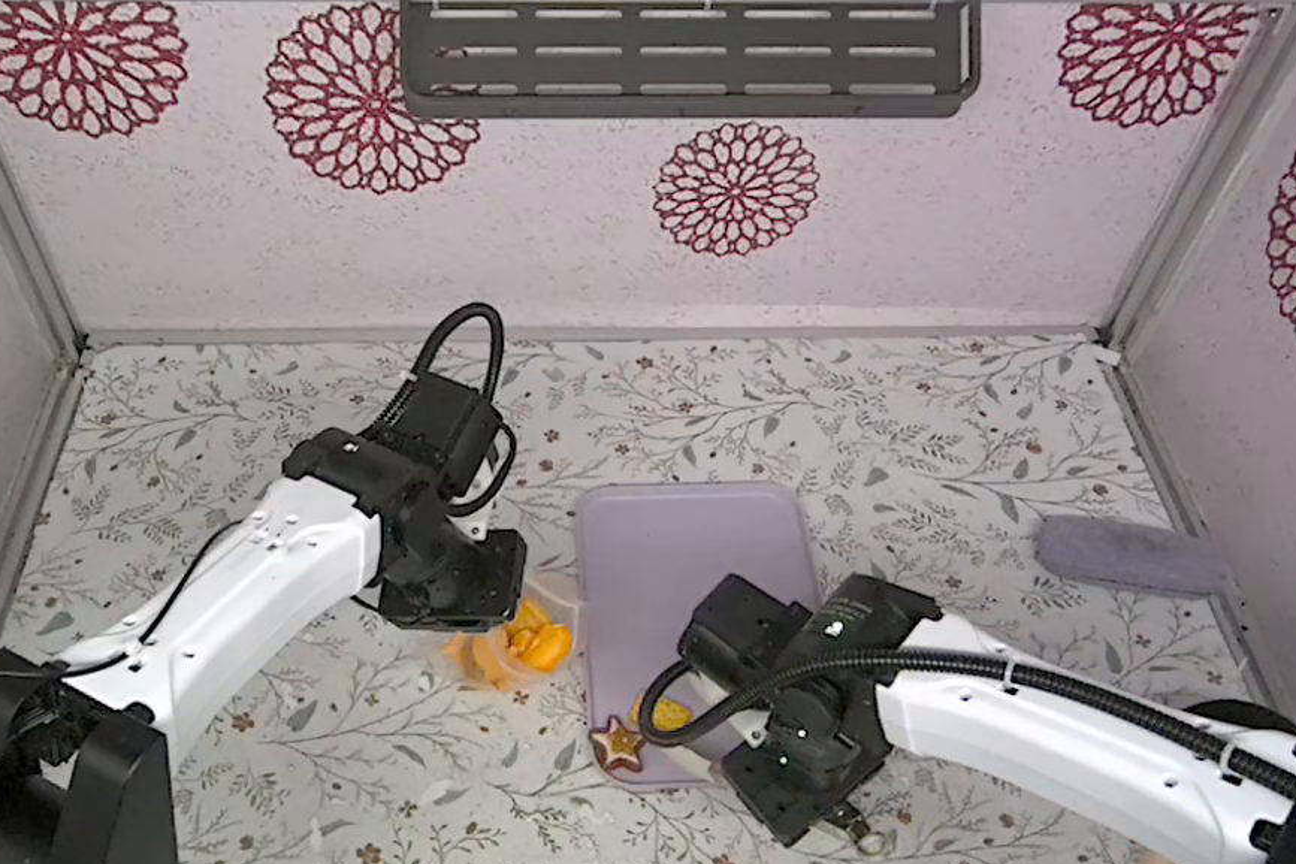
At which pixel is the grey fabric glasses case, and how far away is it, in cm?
(1112, 552), 102.0 cm
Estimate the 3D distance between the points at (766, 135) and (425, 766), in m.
0.681
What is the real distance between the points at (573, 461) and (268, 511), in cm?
57.4
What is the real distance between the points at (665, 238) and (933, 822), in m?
0.633
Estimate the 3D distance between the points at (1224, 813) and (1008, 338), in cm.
87.0
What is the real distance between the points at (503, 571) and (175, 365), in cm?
60.8
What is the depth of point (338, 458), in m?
0.632
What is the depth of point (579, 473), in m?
1.127
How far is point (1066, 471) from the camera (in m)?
1.127
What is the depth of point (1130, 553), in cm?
101.9
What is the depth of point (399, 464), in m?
0.635
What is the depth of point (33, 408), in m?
1.236
